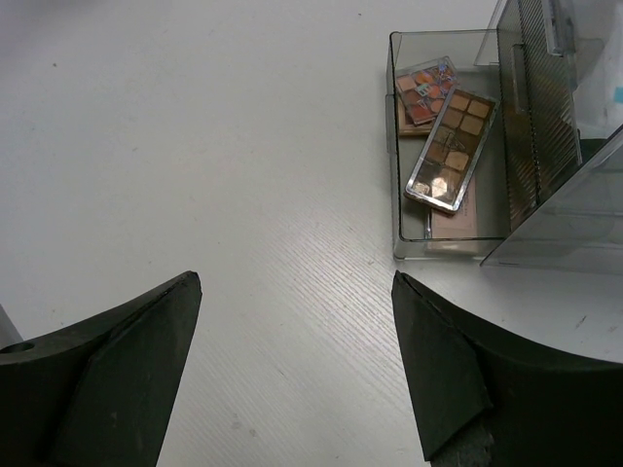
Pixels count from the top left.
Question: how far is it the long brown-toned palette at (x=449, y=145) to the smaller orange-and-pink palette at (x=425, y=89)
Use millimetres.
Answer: Roughly 80 mm.

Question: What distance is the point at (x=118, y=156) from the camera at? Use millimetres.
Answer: Around 435 mm.

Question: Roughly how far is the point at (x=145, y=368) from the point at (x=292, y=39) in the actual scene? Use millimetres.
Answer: Best guess: 480 mm.

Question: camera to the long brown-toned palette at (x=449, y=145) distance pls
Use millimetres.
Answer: Estimated at 362 mm.

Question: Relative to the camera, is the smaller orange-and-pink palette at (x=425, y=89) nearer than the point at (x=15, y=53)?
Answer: yes

